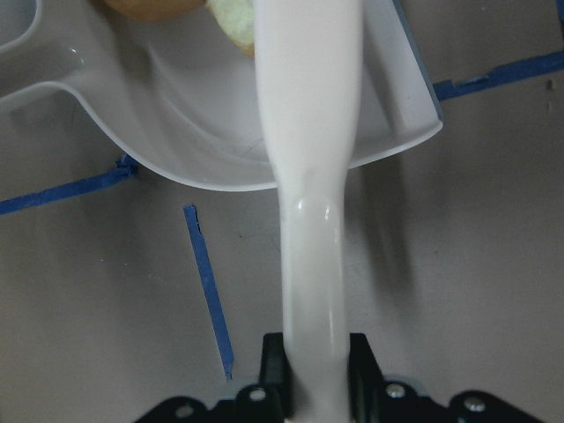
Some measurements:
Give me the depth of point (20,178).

Point (20,178) sits about 0.303 metres away.

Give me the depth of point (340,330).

Point (340,330) sits about 0.141 metres away.

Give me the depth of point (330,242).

Point (330,242) sits about 0.145 metres away.

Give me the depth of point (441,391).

Point (441,391) sits about 0.259 metres away.

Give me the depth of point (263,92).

Point (263,92) sits about 0.150 metres away.

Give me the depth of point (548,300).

Point (548,300) sits about 0.236 metres away.

